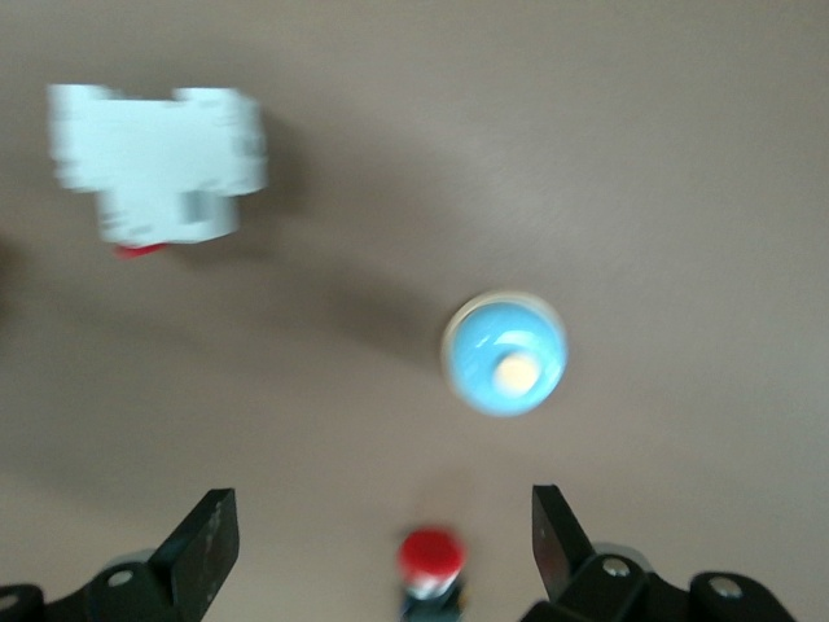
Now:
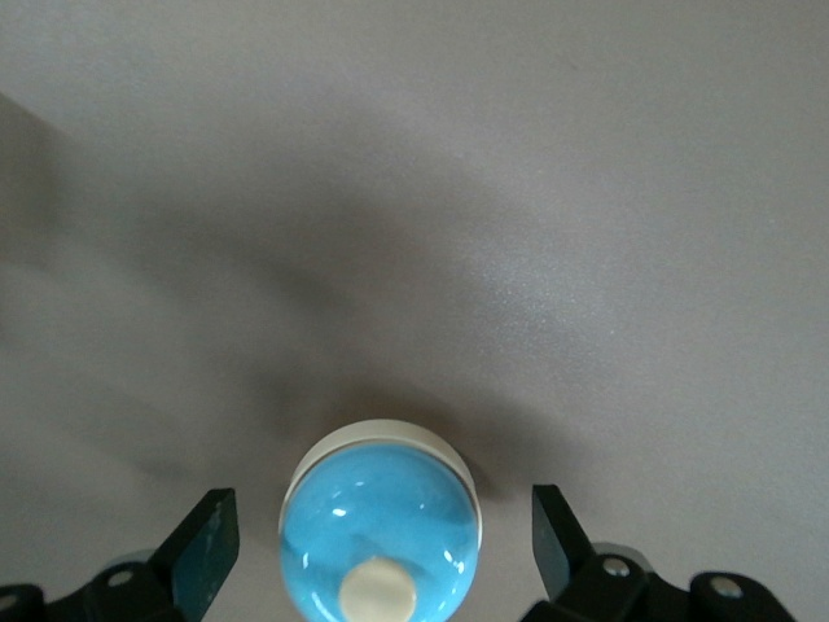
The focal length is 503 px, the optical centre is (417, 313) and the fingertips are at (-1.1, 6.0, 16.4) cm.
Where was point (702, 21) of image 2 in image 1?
[691, 30]
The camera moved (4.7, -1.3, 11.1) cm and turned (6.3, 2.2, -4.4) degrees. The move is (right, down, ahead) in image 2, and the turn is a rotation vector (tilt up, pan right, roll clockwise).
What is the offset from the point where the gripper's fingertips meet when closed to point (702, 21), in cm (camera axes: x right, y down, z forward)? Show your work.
Same point in image 1: (691, 30)
Lens distortion: small
With the camera's turn undone = (691, 30) rotated by (-6.3, -2.2, 4.4) degrees = (671, 123)
Disparity in y = 123 - 21 = 102 px
Pixels from centre = 123 - 313 = -190 px
Depth = (focal length * move down - pixels from centre * move ahead) / disparity = (503 * (-1.3) - (-190) * 11.1) / 102 = (-653.9 - (-2109)) / 102 = 1455.1 / 102 = 14.3 cm
Right of the camera = (x - centre x) * depth / focal length = (702 - 417) * 14.3 / 503 = 8.1 cm
Down from the camera = (y - centre y) * depth / focal length = (21 - 313) * 14.3 / 503 = -8.3 cm
From the fingertips = (right, down, depth) - fingertips = (8.1, -8.3, 14.3) - (-1.1, 6.0, 16.4) = (9.2, -14.3, -2.1) cm
Between the fingers? no
